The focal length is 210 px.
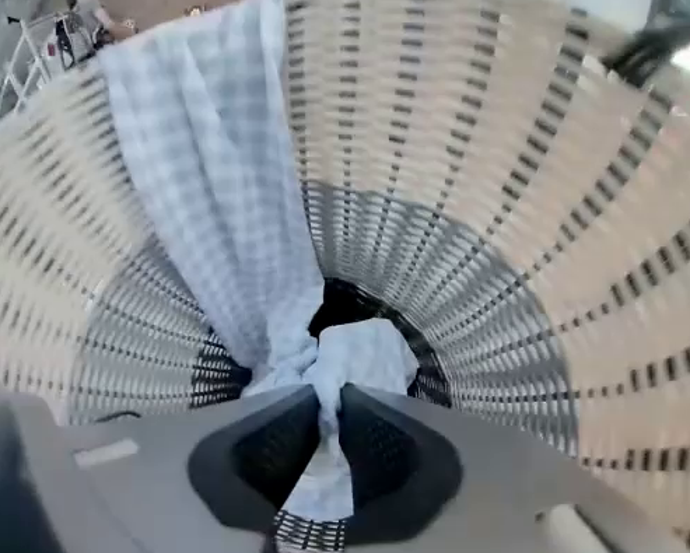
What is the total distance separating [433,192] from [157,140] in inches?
8.40

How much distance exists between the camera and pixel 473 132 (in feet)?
0.292

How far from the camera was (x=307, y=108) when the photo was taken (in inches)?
4.70

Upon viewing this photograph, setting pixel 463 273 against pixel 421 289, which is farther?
pixel 421 289

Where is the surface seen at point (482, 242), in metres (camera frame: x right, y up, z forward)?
(0.087, 0.022, 0.121)

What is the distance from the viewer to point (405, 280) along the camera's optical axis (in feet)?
0.653

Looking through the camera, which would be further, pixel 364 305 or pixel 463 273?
pixel 364 305

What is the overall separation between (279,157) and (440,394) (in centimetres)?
28.4

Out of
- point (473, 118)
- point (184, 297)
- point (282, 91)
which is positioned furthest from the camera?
point (184, 297)

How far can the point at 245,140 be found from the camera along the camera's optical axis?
13.3 cm

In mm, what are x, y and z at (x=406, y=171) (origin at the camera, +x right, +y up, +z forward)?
(41, 68, 128)

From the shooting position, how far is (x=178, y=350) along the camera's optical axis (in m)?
0.199

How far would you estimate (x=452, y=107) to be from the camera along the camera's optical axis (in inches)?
3.44

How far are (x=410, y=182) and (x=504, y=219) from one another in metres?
0.062

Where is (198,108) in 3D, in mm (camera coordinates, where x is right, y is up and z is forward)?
(-100, 119, 105)

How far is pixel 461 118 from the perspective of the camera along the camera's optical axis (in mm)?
89

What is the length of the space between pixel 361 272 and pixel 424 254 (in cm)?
8.5

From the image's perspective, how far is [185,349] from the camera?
21.0cm

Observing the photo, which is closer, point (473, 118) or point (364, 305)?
point (473, 118)

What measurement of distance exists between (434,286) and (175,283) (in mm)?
260

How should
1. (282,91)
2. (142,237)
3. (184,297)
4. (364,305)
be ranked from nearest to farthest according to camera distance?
1. (282,91)
2. (142,237)
3. (184,297)
4. (364,305)

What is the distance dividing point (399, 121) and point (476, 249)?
0.306 feet

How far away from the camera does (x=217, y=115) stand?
114mm
